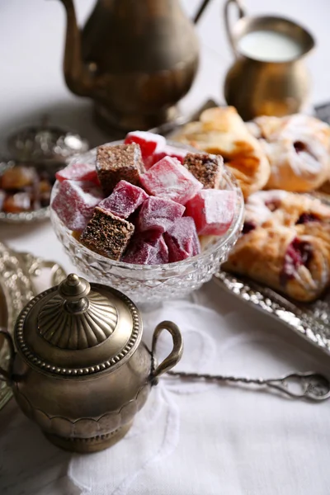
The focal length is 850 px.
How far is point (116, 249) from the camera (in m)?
0.561
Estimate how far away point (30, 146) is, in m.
0.750
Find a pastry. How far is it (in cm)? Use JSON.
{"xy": [229, 146], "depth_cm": 68.0}
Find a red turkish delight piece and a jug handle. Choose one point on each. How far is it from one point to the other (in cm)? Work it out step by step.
Red turkish delight piece: at (171, 181), depth ≈ 57.8 cm
Jug handle: at (173, 352), depth ≈ 52.9 cm
Offset in the image plane ≈ 11.0 cm
Depth offset = 57.8 − 52.9 = 4.9 cm
Distance = √(offset in the image plane² + depth offset²) = √(11.0² + 4.9²) = 12.0 cm
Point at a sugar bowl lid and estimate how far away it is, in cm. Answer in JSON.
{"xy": [77, 328], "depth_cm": 51.2}
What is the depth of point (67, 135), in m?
0.763
